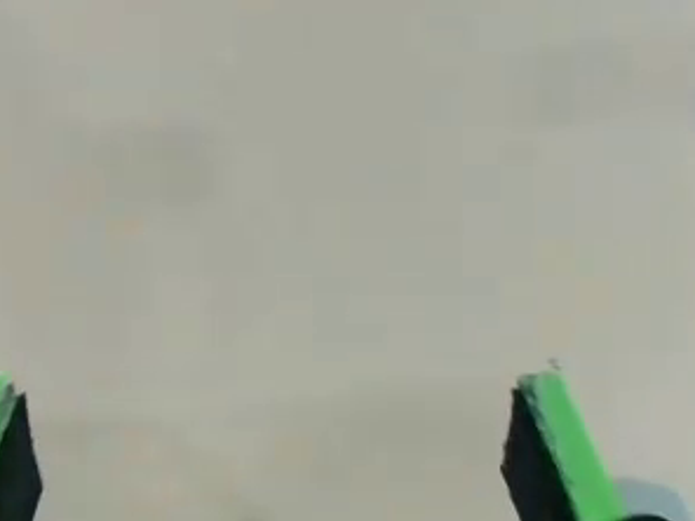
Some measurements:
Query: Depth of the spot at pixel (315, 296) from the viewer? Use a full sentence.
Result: The spot at pixel (315, 296) appears at a camera distance of 331mm.
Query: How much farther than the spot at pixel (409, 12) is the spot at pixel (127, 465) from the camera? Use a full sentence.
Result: From the viewpoint, the spot at pixel (127, 465) is farther than the spot at pixel (409, 12) by approximately 54mm.
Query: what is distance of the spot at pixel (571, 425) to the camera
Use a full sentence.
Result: The spot at pixel (571, 425) has a depth from the camera of 130mm.
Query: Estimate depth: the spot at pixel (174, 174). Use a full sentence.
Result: The distance from the camera to the spot at pixel (174, 174) is 312mm.
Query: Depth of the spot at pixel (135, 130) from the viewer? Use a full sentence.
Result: From where the picture was taken, the spot at pixel (135, 130) is about 306mm away.
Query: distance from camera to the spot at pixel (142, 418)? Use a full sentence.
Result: The estimated depth of the spot at pixel (142, 418) from the camera is 345mm.
